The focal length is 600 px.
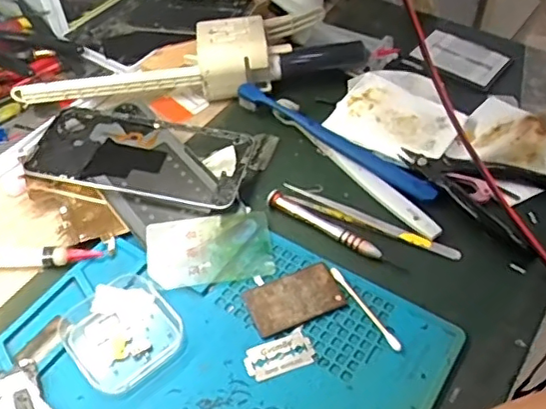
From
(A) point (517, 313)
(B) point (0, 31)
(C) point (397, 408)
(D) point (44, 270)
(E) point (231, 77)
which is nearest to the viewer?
(C) point (397, 408)

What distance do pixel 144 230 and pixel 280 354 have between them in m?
0.14

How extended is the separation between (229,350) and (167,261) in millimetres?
79

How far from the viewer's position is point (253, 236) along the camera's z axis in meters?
0.42

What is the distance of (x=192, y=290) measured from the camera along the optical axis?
0.40 meters

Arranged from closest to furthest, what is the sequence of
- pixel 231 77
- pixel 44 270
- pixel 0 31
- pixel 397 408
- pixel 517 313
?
pixel 397 408 → pixel 517 313 → pixel 44 270 → pixel 231 77 → pixel 0 31

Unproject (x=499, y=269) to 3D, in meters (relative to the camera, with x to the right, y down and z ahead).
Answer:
(0.156, 0.045, 0.406)

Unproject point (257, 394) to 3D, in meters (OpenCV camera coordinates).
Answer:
(-0.009, 0.113, 0.355)

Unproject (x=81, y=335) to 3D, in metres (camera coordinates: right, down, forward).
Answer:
(-0.120, 0.082, 0.377)

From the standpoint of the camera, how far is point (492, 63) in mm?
561

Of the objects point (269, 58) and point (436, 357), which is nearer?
point (436, 357)

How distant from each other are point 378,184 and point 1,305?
0.28m

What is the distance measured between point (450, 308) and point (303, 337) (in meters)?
0.10

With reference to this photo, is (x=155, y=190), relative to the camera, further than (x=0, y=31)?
No

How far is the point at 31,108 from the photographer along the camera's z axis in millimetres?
538

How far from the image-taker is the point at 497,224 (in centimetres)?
41.5

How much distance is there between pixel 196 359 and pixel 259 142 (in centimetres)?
20.0

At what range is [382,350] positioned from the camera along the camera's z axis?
0.37 metres

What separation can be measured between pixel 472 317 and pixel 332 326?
0.09m

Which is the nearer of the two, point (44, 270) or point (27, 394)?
point (27, 394)

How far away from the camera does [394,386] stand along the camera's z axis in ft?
1.15

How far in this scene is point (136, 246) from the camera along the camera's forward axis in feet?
1.40

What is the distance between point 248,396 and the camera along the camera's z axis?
35.4 centimetres
